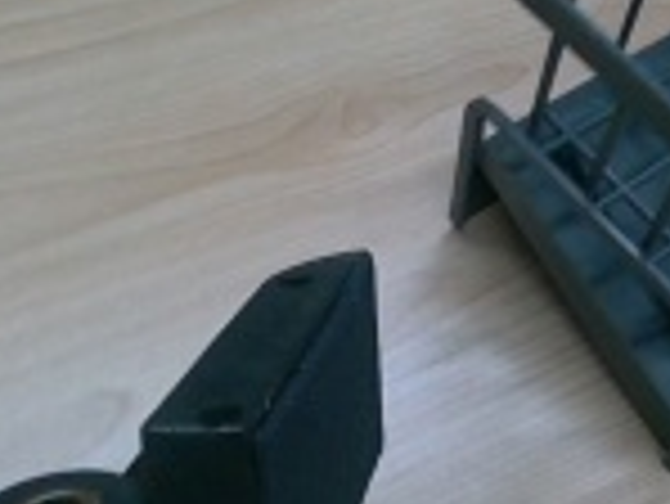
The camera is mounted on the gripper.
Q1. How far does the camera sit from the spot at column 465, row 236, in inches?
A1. 11.0 in

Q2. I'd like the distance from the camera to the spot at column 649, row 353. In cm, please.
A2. 23.3 cm

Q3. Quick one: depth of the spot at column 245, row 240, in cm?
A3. 27.7 cm

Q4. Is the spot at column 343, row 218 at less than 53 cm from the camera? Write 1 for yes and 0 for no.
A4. 1

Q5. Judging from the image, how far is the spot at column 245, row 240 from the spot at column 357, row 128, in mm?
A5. 50 mm

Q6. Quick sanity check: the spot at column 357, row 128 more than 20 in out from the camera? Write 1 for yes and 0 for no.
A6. 0

